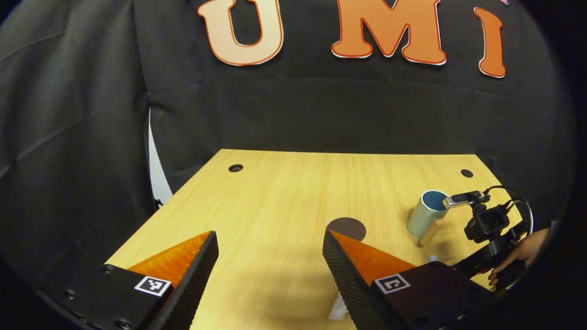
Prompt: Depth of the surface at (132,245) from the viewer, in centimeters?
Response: 29.4 centimeters

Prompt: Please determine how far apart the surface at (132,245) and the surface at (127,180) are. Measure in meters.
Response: 0.424 meters

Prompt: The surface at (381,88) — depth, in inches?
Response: 20.3 inches

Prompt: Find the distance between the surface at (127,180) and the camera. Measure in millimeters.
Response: 576 millimeters

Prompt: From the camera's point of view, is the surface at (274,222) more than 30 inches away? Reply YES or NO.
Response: NO

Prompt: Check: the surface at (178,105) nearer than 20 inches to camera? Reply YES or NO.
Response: NO

